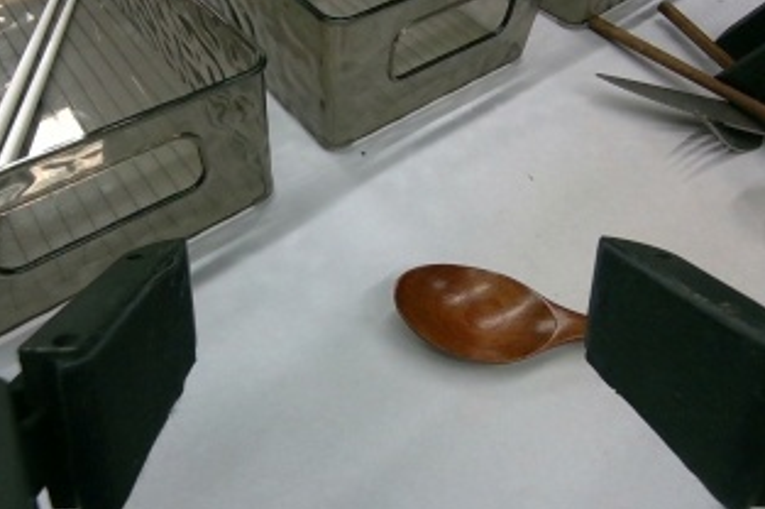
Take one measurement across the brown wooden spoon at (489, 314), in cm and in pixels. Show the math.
Physical size ≈ 3.5 cm
Opposite edges: (482, 359), (496, 275)
Size in pixels = √((496 - 482)² + (359 - 275)²) = 85 px
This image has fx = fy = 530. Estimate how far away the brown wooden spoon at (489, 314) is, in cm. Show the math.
Distance from the camera = focal length × physical size / size in pixels = 530 × 3.5 / 85 = 21.8 cm
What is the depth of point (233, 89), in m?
0.194
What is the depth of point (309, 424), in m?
0.196
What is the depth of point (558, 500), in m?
0.183
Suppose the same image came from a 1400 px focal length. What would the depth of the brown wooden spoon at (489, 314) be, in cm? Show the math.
Distance from the camera = focal length × physical size / size in pixels = 1400 × 3.5 / 85 = 57.6 cm
